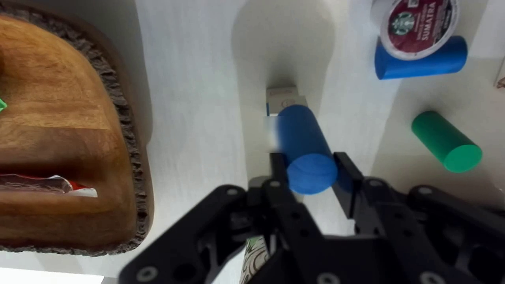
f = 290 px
What size is the green block at 449,145 along its longest edge?
A. 0.037 metres B. 0.064 metres
Answer: B
teleop here, will the green block at 449,145 fit between the pads at 0.01 metres open?
A. Yes B. No
Answer: B
Is the blue cylinder at 305,151 more than 0.06 metres in width?
A. Yes B. No
Answer: B
What's the distance from my viewpoint to the green block at 449,145?
A. 0.107 metres B. 0.049 metres C. 0.231 metres
Answer: C
what is distance between the green block at 449,145 and the blue cylinder at 305,151
A. 0.082 metres B. 0.150 metres
Answer: B
